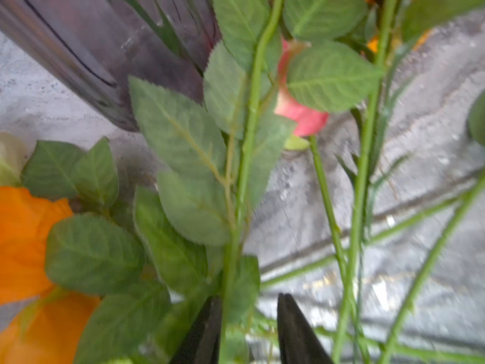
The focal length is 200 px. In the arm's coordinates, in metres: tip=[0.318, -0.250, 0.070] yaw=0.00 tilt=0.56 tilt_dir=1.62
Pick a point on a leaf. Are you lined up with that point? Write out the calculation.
Leaf: pixel (95, 257)
Where the gripper would land: (251, 265)
Offset right in the image: about -0.085 m
Offset up in the image: about 0.015 m
Image right, in the arm's axes = (cos(yaw), sin(yaw)) = (cos(0.00), sin(0.00)) = (1.000, 0.000)
Image up, in the arm's axes = (-sin(yaw), cos(yaw)) = (0.000, 1.000)
Move = offset right * image right + offset up * image up = -0.085 * (1.000, 0.000) + 0.015 * (0.000, 1.000) = (-0.085, 0.015) m
Goal = tip + move = (0.318, -0.250) + (-0.085, 0.015) = (0.233, -0.235) m
Length of the move = sqrt((-0.085)^2 + 0.015^2) = 0.086 m
Lined up (within 0.02 m)? 0.086 >= 0.02, so no
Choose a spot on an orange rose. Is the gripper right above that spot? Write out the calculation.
Orange rose: pixel (8, 223)
Where the gripper would land: (251, 265)
Offset right in the image: about -0.132 m
Offset up in the image: about 0.033 m
Image right, in the arm's axes = (cos(yaw), sin(yaw)) = (cos(0.00), sin(0.00)) = (1.000, 0.000)
Image up, in the arm's axes = (-sin(yaw), cos(yaw)) = (0.000, 1.000)
Move = offset right * image right + offset up * image up = -0.132 * (1.000, 0.000) + 0.033 * (0.000, 1.000) = (-0.132, 0.033) m
Goal = tip + move = (0.318, -0.250) + (-0.132, 0.033) = (0.186, -0.217) m
Length of the move = sqrt((-0.132)^2 + 0.033^2) = 0.136 m
Lined up (within 0.02 m)? 0.136 >= 0.02, so no
